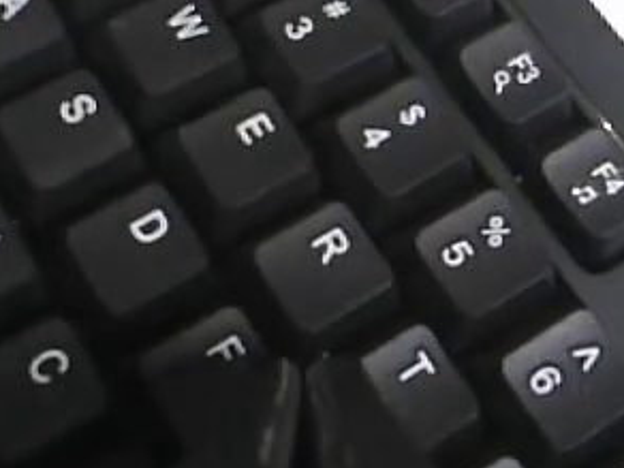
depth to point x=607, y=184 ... 14.1 centimetres
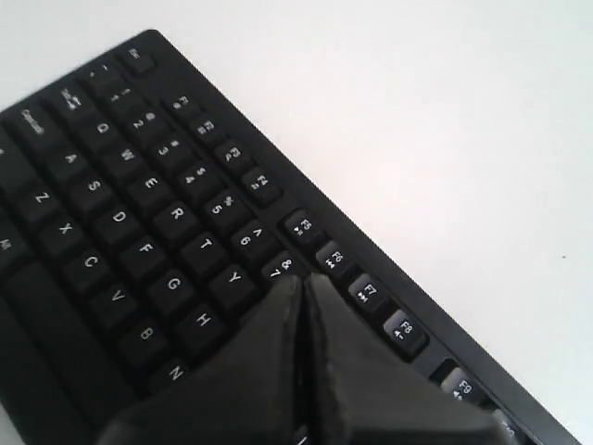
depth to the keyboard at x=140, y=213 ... 19.1 centimetres
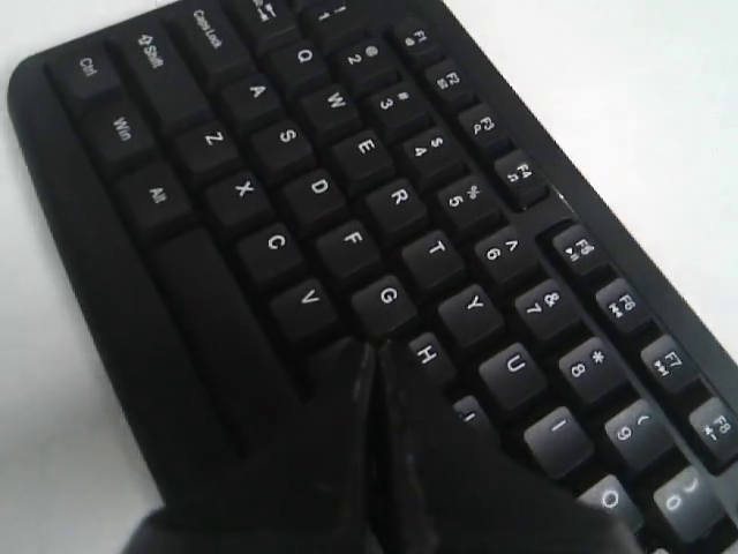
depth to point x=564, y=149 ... 20.3 centimetres
